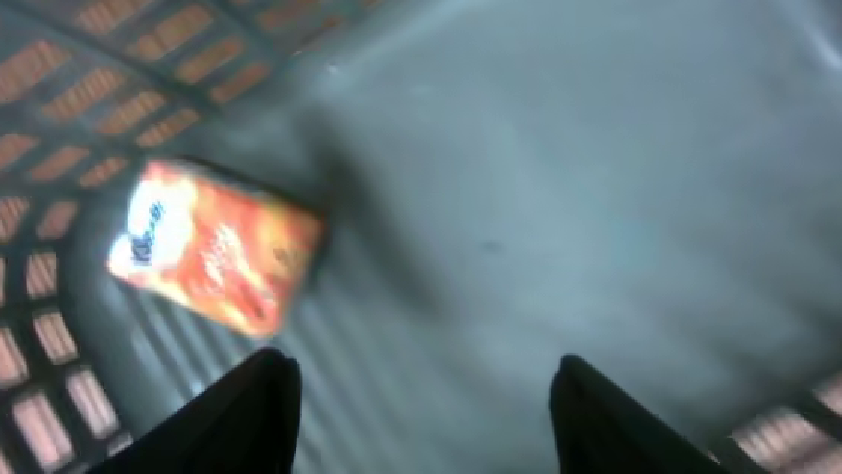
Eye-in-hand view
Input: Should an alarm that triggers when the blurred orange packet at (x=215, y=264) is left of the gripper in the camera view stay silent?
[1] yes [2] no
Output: [2] no
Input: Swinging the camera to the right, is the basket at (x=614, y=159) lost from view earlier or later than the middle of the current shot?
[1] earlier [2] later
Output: [2] later
